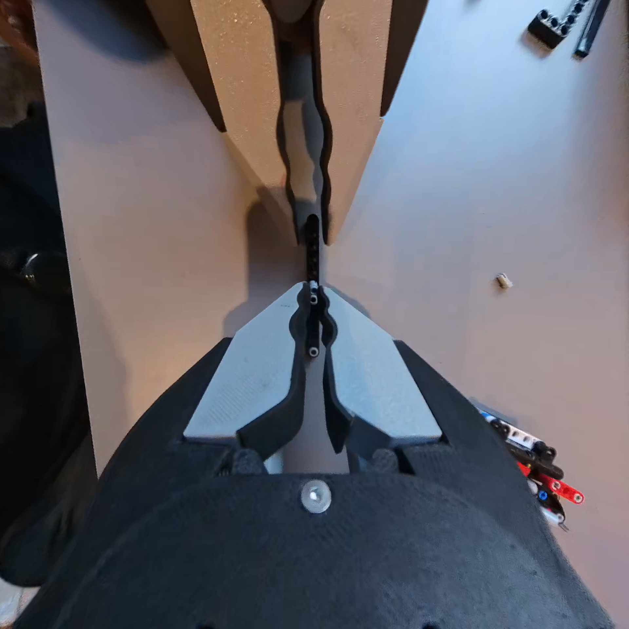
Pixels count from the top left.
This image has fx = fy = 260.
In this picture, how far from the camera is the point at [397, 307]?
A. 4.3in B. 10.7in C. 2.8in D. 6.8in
D
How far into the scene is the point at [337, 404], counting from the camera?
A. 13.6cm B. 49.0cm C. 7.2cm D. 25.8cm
C
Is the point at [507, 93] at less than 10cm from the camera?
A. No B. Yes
A
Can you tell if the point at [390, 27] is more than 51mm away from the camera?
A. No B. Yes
B
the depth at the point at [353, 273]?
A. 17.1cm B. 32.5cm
A
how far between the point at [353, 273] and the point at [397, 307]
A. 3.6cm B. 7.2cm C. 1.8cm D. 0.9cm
A
